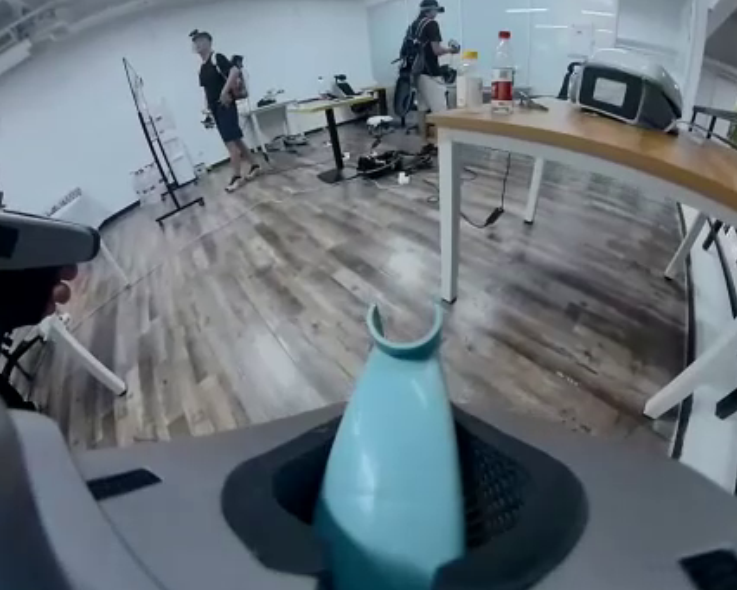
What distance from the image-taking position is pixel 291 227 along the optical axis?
1901 mm

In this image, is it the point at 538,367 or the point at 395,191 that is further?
the point at 395,191

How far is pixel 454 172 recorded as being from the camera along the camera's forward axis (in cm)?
71.1

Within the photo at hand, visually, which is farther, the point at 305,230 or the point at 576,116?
the point at 305,230

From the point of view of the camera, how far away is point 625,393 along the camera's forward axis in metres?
0.648

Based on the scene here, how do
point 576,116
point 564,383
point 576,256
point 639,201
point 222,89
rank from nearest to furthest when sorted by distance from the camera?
point 576,116, point 564,383, point 576,256, point 639,201, point 222,89

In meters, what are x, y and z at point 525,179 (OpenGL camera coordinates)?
(1.383, 1.043, -1.940)

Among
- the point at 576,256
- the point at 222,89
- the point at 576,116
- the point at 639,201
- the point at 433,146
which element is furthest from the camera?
the point at 433,146

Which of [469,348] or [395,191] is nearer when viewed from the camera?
[469,348]

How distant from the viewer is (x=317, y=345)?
1.108 meters

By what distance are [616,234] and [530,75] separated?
9.287 ft

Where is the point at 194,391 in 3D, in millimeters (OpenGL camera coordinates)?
(-758, -420, -1038)

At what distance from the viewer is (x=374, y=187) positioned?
217.6 centimetres

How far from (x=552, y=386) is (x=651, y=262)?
1.156 metres

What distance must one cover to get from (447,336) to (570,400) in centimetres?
51.7

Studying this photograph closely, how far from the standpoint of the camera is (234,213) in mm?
2319

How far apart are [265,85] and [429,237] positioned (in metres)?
4.406

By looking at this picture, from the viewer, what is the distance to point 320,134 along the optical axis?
14.764ft

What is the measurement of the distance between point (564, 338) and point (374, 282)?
90.6cm

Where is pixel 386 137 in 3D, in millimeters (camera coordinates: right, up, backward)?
(220, 2448, -3666)

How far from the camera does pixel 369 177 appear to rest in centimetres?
238.7

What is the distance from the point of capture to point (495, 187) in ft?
6.177

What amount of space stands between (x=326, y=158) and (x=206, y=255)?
6.662 ft
